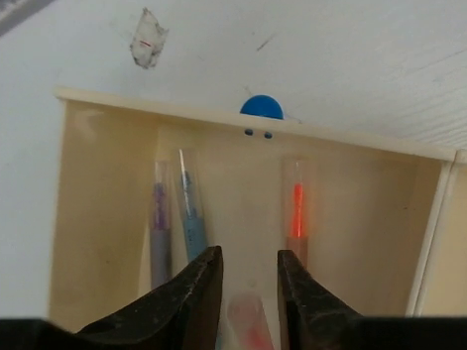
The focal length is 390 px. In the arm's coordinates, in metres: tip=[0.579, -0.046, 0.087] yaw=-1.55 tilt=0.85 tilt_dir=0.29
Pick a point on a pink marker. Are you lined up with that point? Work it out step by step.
Pink marker: pixel (245, 311)
Spot straight below the gripper: (286, 238)
Gap right in the picture ≈ -0.023 m
Gap up in the picture ≈ -0.042 m
Picture right, in the arm's axes = (cos(yaw), sin(yaw)) = (cos(-1.55), sin(-1.55)) = (0.021, -1.000)
Picture up, in the arm's axes = (-sin(yaw), cos(yaw)) = (1.000, 0.021)
Move = gap right × picture right + gap up × picture up = -0.023 × (0.021, -1.000) + (-0.042) × (1.000, 0.021) = (-0.042, 0.022) m
Target = tip + move = (0.579, -0.046) + (-0.042, 0.022) = (0.537, -0.024) m
Distance to move = √((-0.042)² + 0.022²) = 0.047 m
Lined up (within 0.02 m)? 0.047 ≥ 0.02, so no
